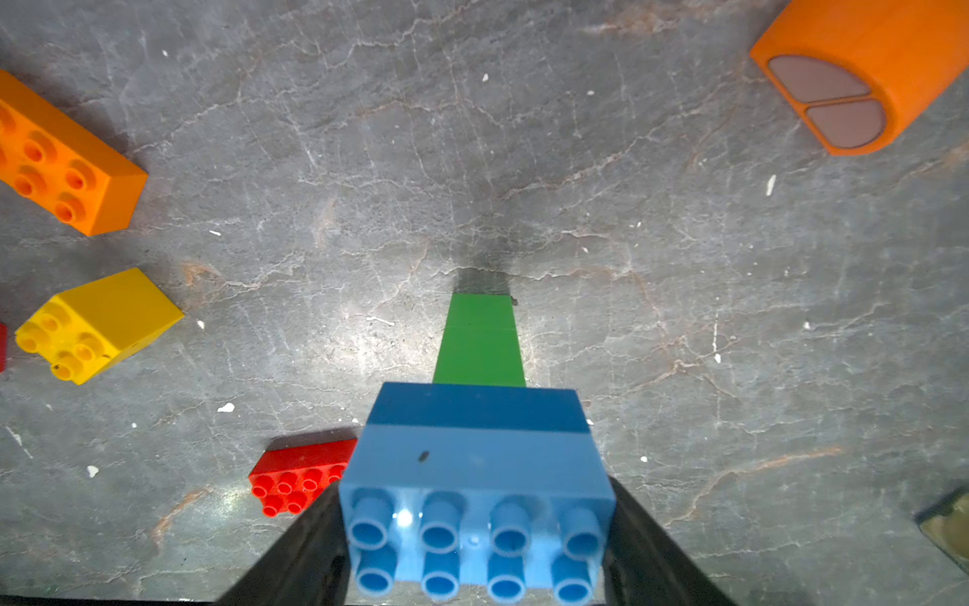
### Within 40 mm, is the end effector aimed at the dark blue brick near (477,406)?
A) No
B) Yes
B)

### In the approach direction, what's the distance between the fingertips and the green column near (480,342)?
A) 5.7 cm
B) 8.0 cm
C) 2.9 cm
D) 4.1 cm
A)

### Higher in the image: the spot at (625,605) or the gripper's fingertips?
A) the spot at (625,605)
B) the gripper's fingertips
B)

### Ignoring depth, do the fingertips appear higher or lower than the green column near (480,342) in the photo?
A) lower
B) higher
A)

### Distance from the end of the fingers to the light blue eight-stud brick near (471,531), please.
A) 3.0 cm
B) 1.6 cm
B)

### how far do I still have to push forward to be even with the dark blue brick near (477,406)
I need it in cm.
1.4 cm

